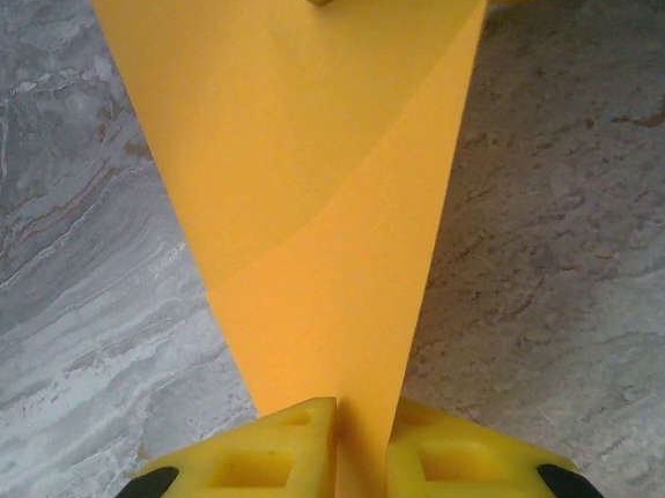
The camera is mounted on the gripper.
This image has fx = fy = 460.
Q: Estimate the distance between the camera and the point at column 112, row 348.
A: 0.133 m, roughly.
Q: What is the distance between the point at column 526, row 94 and the point at column 74, row 373, measured point to point?
A: My estimate is 0.145 m.
Q: Looking from the camera, how much further away is the point at column 91, row 392 than the point at column 320, row 368?
A: Approximately 0.035 m.
Q: If you measured straight from the point at column 320, row 368 to the point at column 302, row 119 with a ruler, what would you get?
A: They're about 0.056 m apart.
